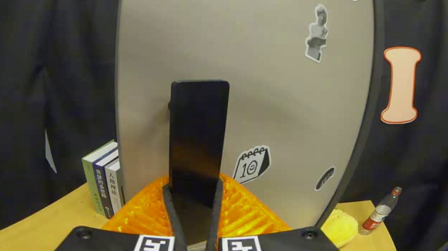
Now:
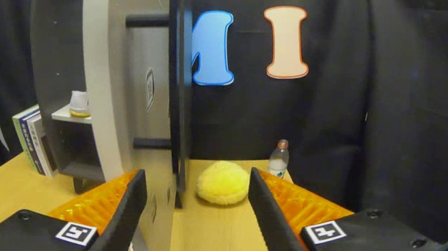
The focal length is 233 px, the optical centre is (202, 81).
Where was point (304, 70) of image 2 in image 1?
[413, 115]
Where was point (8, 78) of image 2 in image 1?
[67, 99]
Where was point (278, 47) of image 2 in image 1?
[394, 91]
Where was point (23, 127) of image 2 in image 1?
[98, 173]
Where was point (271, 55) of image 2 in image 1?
[387, 99]
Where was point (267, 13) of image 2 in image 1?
[387, 53]
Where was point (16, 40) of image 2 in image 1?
[82, 55]
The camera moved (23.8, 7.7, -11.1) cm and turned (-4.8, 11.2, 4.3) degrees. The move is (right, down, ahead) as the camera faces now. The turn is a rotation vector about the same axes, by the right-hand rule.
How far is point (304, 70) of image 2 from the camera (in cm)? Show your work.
Same point in image 1: (413, 115)
Lens distortion: too large to triangulate
Depth ≈ 80.5 cm
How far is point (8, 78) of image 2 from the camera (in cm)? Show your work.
Same point in image 1: (67, 99)
Lens distortion: too large to triangulate
Depth ≈ 82.7 cm
